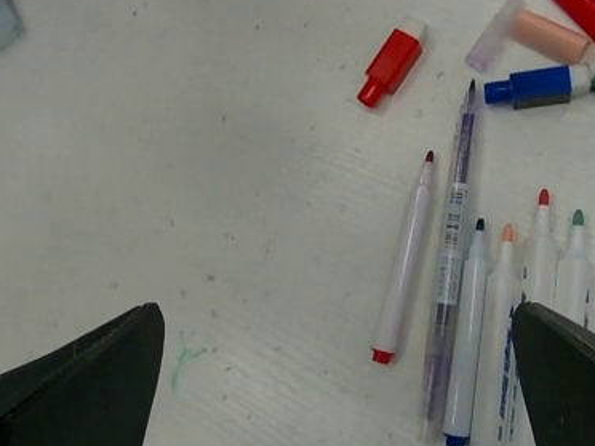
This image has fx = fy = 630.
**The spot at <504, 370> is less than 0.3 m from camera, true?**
Yes

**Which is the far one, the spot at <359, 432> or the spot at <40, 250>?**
spot at <40, 250>

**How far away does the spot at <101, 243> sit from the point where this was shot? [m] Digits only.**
0.309

